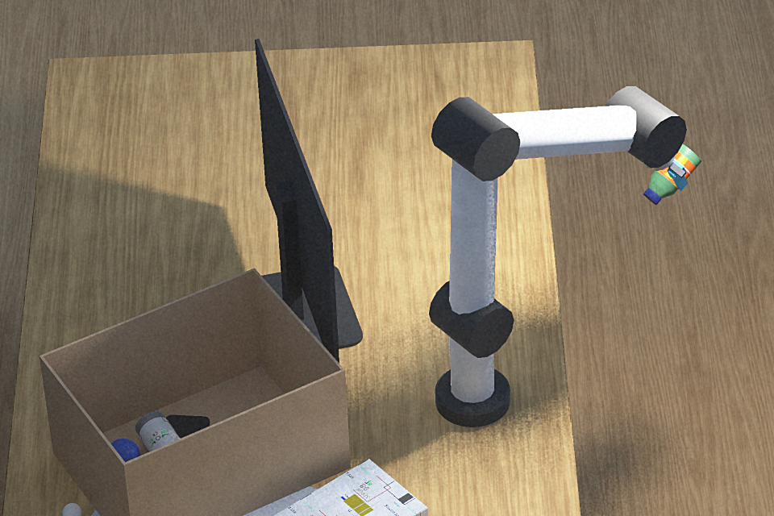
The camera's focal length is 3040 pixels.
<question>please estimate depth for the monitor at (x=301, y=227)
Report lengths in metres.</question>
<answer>5.13</answer>
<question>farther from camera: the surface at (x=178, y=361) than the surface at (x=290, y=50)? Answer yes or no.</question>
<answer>no</answer>
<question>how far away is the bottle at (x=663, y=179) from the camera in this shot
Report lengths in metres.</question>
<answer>5.15</answer>
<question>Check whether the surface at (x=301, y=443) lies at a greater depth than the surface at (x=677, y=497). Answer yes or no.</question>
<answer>no</answer>
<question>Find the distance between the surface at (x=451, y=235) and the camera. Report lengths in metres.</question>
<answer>4.89</answer>
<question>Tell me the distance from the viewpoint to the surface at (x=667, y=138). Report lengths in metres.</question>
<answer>4.89</answer>
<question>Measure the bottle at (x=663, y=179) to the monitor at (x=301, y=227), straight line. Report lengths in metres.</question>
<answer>0.62</answer>
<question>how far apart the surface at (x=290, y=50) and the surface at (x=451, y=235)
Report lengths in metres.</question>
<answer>1.12</answer>
